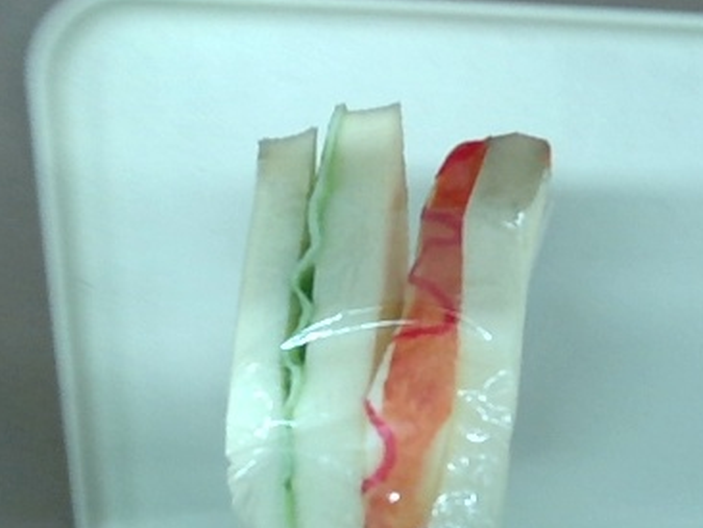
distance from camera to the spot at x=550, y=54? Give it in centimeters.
Approx. 26.4 centimeters.
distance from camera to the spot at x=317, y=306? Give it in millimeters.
Approx. 113 millimeters.
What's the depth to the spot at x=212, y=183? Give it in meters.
Approx. 0.281 meters.
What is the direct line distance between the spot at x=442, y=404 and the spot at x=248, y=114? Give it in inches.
Approx. 7.6 inches.
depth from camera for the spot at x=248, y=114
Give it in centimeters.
Approx. 27.4 centimeters.
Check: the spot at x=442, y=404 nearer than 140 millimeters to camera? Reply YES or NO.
YES.
